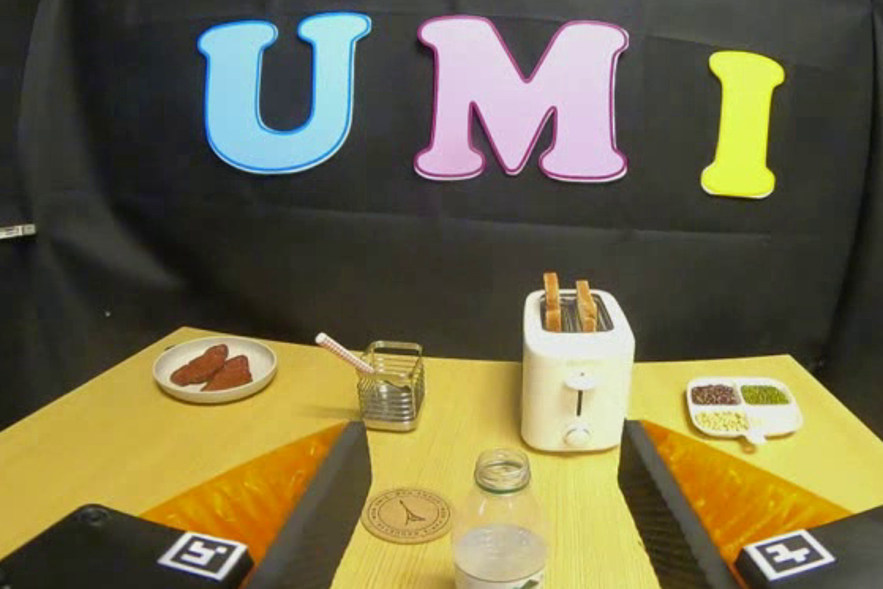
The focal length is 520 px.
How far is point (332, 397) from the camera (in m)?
0.671
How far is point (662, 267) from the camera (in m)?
0.861
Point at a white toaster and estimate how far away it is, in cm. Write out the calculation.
Location: (574, 360)
Opposite edges: (523, 370), (631, 370)
Apparent size = 631 − 523 = 108 px
Actual size ≈ 11.5 cm
Depth = focal length × actual size / apparent size = 520 × 11.5 / 108 = 55.4 cm
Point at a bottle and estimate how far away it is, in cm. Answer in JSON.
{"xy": [503, 526], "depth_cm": 24.1}
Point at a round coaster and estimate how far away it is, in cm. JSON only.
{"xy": [405, 518], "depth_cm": 40.5}
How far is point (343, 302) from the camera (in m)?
0.850
